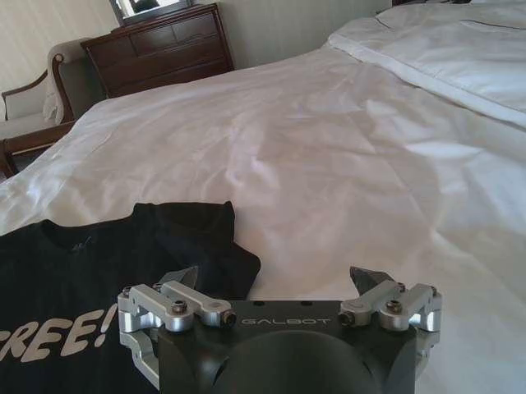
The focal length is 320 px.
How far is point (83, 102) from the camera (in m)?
2.783
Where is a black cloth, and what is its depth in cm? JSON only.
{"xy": [64, 275], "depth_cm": 44.4}
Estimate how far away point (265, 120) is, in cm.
70.7
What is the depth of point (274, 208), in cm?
47.2
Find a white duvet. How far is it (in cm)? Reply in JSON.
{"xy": [346, 166], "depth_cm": 51.5}
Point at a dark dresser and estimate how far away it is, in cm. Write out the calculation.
Location: (177, 47)
Edge pixels: (96, 69), (224, 35)
Span in the image = sqrt((224 - 96)^2 + (69 - 35)^2) = 132 px
Actual span: about 112.6 cm
Depth = focal length * actual span / span in the image = 320 * 112.6 / 132 = 273.0 cm
